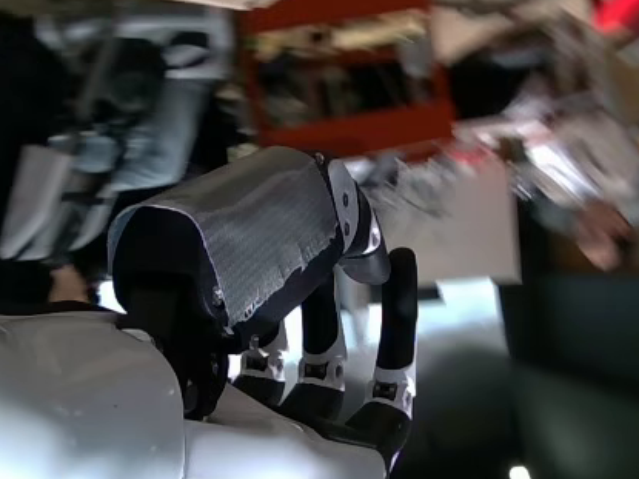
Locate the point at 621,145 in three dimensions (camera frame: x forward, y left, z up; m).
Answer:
(2.119, -1.061, 0.331)

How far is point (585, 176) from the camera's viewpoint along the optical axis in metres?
2.23

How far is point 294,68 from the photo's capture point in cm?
165.6

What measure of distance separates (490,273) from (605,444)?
2.82 metres

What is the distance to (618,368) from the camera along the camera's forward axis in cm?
392.2

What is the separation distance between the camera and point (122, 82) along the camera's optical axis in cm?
126.8

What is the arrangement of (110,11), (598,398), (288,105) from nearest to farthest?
(110,11), (288,105), (598,398)

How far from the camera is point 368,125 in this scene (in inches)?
47.58

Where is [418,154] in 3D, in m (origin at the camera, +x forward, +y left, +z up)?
(1.382, -0.225, 0.194)

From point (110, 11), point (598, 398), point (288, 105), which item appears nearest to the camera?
point (110, 11)

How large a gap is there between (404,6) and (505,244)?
746 millimetres

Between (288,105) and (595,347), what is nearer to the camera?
(288,105)

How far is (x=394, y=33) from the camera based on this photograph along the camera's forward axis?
1.35 meters

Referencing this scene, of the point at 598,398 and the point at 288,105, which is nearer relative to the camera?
the point at 288,105

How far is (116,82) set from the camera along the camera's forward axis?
125.9cm

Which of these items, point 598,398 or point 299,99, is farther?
point 598,398

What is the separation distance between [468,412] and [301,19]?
159.01 inches

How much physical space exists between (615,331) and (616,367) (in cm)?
23.3

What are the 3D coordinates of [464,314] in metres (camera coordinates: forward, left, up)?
(4.719, -1.128, -0.590)

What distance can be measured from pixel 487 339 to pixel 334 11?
3.93 metres

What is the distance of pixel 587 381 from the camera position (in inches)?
161.05

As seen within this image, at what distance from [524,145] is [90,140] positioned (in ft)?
3.96

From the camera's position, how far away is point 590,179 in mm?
2239
